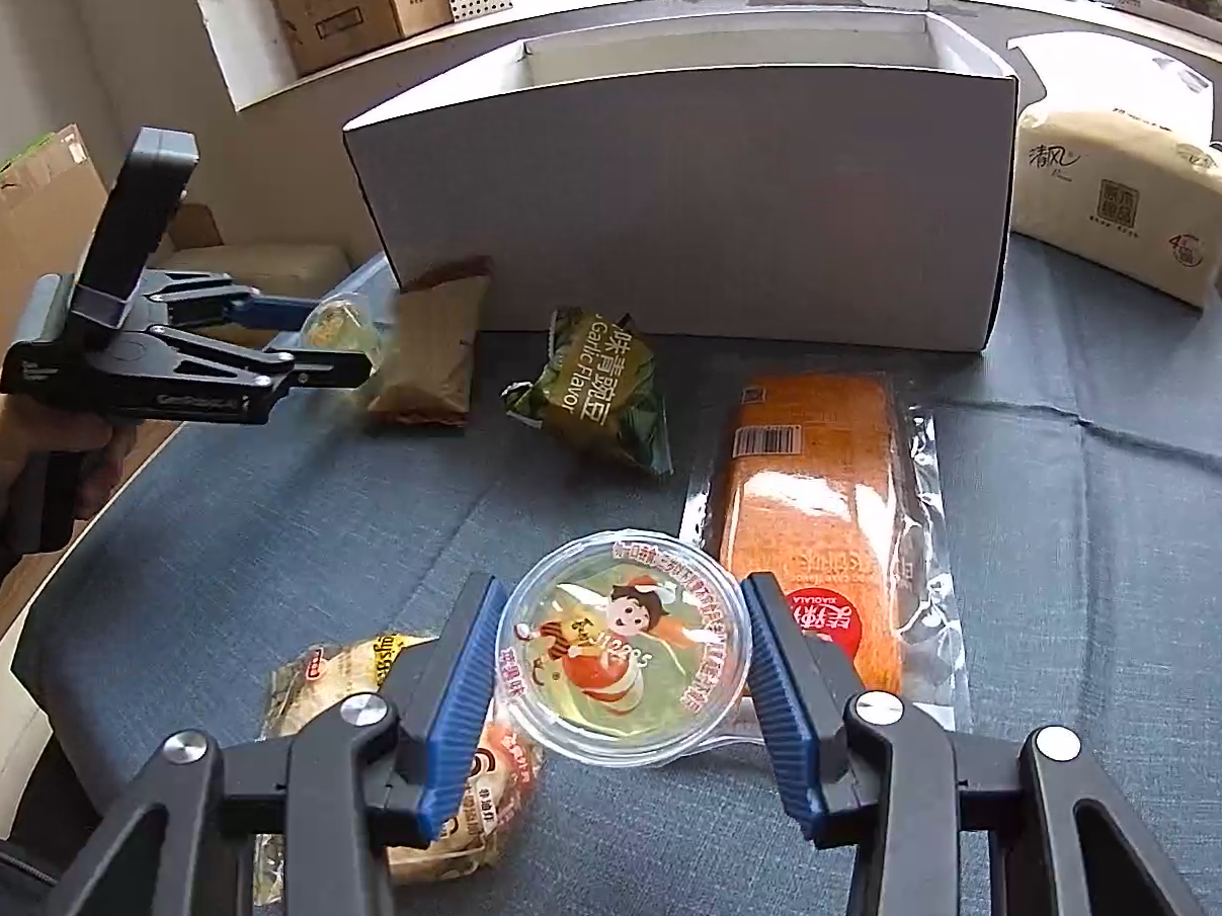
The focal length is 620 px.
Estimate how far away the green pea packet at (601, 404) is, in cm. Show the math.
Real size ≈ 4.8 cm
Edges: (577, 450), (639, 335)
Size in pixels = √((639 − 577)² + (450 − 335)²) = 131 px
Depth = focal length × real size ÷ size in pixels = 620 × 4.8 ÷ 131 = 22.7 cm
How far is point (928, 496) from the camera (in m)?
0.185
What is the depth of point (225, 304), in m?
0.277
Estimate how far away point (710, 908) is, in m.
0.116
